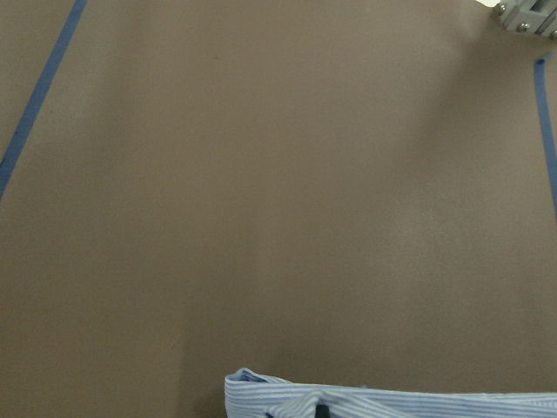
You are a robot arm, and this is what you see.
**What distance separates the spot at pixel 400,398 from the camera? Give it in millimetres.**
223 millimetres

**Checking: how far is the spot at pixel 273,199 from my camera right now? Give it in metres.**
0.263 metres

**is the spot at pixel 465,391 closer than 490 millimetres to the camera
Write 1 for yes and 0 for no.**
1

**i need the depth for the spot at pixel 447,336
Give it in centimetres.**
24.0 centimetres

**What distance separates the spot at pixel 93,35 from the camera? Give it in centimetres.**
30.2 centimetres

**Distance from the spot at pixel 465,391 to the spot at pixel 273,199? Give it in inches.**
6.2 inches

